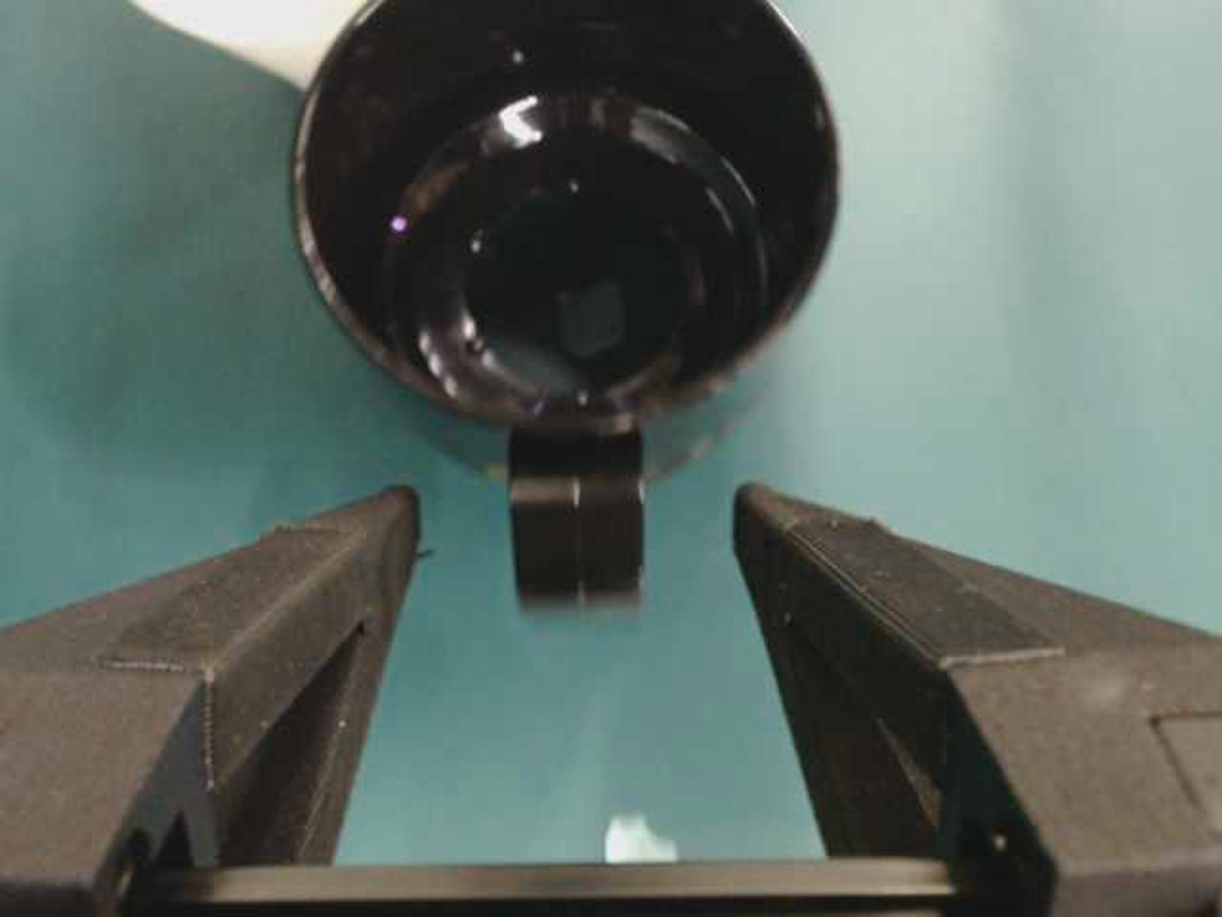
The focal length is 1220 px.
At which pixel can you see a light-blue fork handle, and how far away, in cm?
I don't see a light-blue fork handle.
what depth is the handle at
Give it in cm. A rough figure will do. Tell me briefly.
It's 15 cm away.
